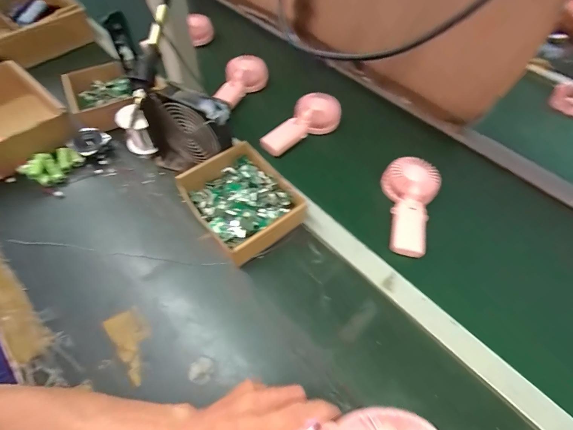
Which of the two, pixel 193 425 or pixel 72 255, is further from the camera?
pixel 72 255

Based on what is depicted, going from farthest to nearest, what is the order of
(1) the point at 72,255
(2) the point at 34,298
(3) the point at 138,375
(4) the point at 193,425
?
(1) the point at 72,255
(2) the point at 34,298
(3) the point at 138,375
(4) the point at 193,425

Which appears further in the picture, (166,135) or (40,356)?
(166,135)

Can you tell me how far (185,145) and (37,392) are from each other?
0.369 metres

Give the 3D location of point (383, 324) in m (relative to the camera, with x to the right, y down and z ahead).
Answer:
(0.132, 0.149, 0.403)

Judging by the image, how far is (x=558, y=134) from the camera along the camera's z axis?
0.726 meters

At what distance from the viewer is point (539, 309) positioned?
0.638 meters

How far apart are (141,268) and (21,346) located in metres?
0.158

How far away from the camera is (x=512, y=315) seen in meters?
0.662

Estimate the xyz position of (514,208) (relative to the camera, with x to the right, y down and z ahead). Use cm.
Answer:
(51.6, -1.4, 67.5)

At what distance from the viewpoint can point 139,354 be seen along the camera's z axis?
1.209 ft

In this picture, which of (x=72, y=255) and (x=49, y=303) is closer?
(x=49, y=303)

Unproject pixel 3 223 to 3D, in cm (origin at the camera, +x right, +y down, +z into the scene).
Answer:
(-43.7, 1.4, 45.9)

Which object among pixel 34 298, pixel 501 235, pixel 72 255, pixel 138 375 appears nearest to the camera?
pixel 138 375

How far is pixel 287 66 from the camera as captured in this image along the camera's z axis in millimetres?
646

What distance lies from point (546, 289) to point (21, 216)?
39.25 inches

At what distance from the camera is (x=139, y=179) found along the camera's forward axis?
0.512 metres

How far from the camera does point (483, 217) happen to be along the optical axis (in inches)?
27.69

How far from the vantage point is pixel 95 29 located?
0.731 m

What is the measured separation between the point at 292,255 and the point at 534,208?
580mm

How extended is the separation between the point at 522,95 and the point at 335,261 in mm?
674

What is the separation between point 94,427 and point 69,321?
0.152m

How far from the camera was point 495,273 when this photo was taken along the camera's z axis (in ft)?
2.254
